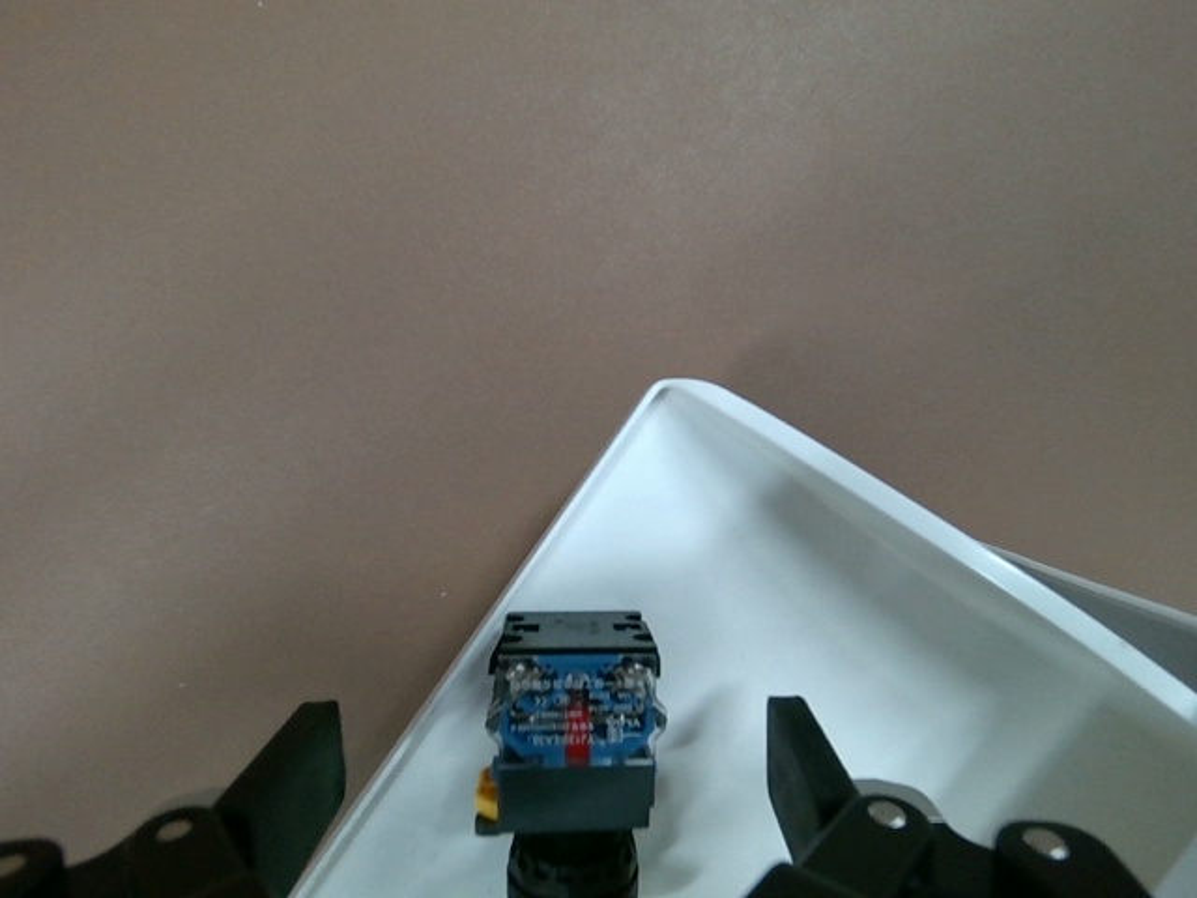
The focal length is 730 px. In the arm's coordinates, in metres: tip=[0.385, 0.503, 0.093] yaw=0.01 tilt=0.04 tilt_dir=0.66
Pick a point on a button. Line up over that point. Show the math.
Button: pixel (573, 721)
Spot straight below the gripper: (555, 715)
Offset right in the picture ≈ 0.004 m
Offset up in the picture ≈ 0.008 m
Picture right, in the arm's axes = (cos(yaw), sin(yaw)) = (cos(0.01), sin(0.01)) = (1.000, 0.010)
Picture up, in the arm's axes = (-sin(yaw), cos(yaw)) = (-0.010, 1.000)
Move = offset right × picture right + offset up × picture up = 0.004 × (1.000, 0.010) + 0.008 × (-0.010, 1.000) = (0.004, 0.008) m
Goal = tip + move = (0.385, 0.503) + (0.004, 0.008) = (0.389, 0.511) m
Length of the move = √(0.004² + 0.008²) = 0.009 m
Lined up to begin with (within 0.02 m)? 0.009 < 0.02, so yes
